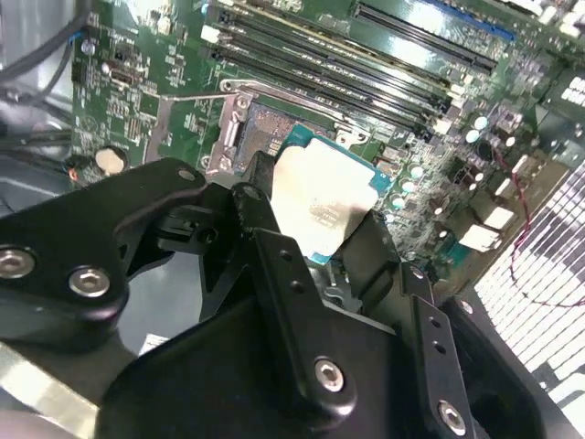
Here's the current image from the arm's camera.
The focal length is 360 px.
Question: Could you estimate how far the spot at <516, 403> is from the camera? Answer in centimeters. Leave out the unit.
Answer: 8.6

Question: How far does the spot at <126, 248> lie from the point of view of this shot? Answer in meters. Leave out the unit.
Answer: 0.084

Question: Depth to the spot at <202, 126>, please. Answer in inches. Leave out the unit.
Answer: 9.7

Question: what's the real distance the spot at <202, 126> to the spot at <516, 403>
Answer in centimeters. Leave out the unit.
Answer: 22.5

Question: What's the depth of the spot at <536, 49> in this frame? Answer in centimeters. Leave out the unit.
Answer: 21.3

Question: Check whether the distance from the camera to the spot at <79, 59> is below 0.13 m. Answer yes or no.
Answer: no

